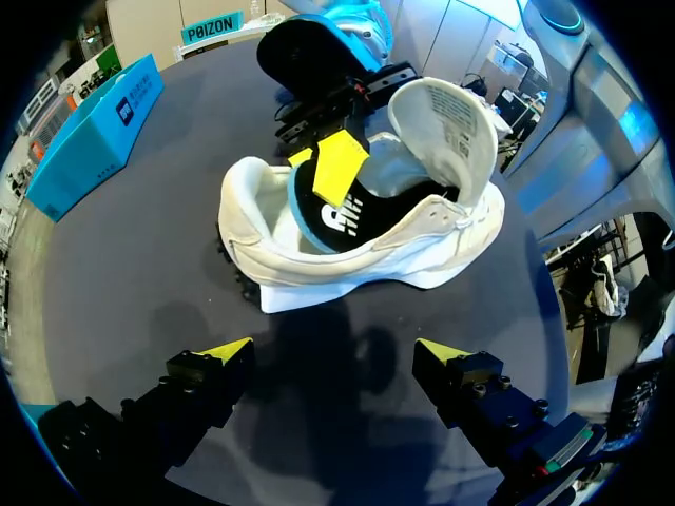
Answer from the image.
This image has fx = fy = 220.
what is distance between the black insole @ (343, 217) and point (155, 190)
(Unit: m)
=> 0.280 meters
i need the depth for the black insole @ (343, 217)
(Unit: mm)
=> 132 millimeters
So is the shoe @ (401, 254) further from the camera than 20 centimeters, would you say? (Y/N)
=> N
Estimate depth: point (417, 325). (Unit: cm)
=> 19.9 centimeters
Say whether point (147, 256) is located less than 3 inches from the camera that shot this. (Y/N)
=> N
